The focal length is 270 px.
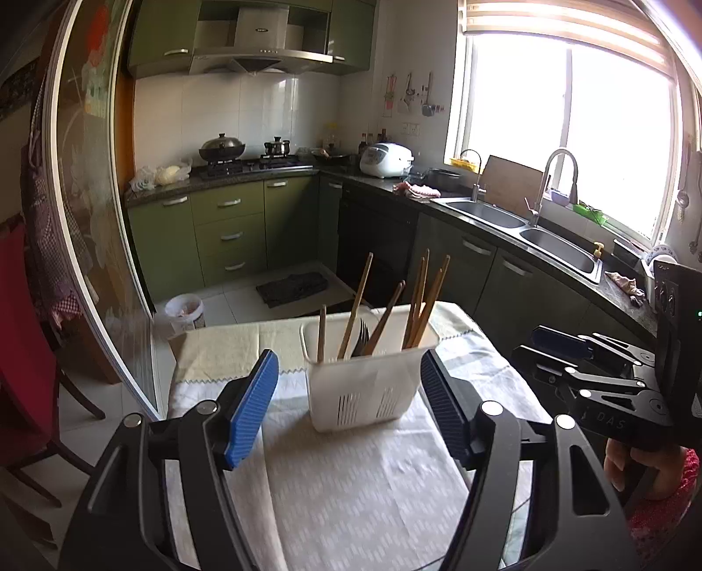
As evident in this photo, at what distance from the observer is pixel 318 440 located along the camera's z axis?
316mm

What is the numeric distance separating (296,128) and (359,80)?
2.191ft

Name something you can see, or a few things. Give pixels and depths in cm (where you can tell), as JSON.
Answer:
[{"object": "wok", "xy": [221, 149], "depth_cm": 137.1}, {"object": "small cloth-covered table", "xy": [351, 483], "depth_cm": 26.6}, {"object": "double sink", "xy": [522, 226], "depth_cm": 99.7}, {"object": "dark fork", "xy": [361, 338], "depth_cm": 29.3}, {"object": "rice cooker", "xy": [385, 159], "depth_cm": 142.4}, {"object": "bucket", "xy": [186, 312]}]

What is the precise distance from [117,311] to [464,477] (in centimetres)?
121.1

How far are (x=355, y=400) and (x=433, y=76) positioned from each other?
1.90 m

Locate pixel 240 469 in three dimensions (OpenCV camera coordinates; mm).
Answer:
(-136, 227, 262)

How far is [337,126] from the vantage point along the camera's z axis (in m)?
2.05

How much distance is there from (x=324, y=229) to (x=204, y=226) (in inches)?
31.88

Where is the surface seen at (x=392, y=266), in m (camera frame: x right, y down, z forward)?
(0.223, -0.111, 1.379)

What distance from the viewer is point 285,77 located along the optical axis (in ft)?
5.31

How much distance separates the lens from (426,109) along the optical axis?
1.45 m

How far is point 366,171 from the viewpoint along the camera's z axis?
1.52 meters

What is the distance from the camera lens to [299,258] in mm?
1969

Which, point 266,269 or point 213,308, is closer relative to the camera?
point 213,308

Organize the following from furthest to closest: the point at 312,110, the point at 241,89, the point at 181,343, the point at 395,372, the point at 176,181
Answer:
the point at 312,110 > the point at 241,89 > the point at 176,181 > the point at 181,343 > the point at 395,372

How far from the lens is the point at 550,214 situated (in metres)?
1.05

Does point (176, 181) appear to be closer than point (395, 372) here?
No

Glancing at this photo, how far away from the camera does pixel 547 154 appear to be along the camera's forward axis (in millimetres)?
1032
